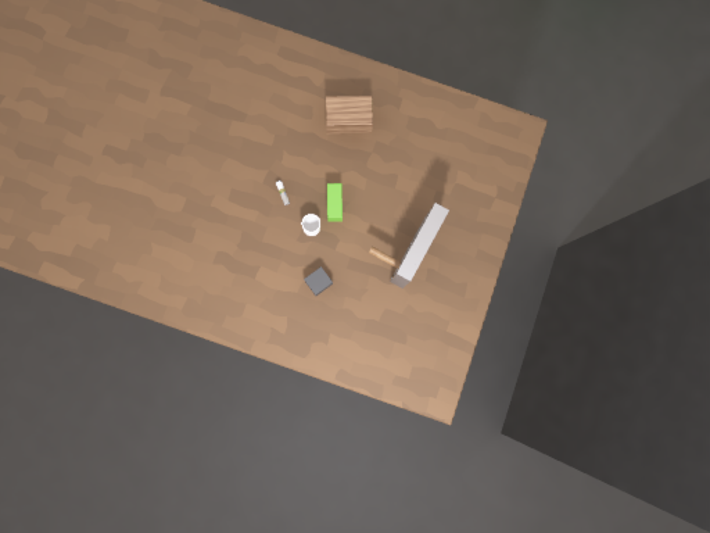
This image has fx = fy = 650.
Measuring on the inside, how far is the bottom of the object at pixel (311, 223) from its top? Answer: 1.1 inches
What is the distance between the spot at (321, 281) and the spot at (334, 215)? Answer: 4.5 inches
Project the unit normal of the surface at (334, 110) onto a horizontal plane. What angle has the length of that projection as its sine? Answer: 1 deg
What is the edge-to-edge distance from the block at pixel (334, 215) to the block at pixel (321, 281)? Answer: 3.3 inches
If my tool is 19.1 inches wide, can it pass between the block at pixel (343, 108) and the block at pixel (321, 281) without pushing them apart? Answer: no
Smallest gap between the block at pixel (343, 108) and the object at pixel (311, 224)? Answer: 6.2 inches
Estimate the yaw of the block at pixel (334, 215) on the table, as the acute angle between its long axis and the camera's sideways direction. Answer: 89 deg
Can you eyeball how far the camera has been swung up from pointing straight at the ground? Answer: 8 deg
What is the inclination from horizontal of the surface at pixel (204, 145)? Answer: 0 deg
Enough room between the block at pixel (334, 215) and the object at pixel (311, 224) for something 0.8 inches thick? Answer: no
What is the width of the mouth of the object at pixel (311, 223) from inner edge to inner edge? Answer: 1.2 inches
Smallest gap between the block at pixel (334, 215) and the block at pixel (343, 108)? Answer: 3.9 inches
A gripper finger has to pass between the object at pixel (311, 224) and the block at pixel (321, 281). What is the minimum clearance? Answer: 2.4 inches
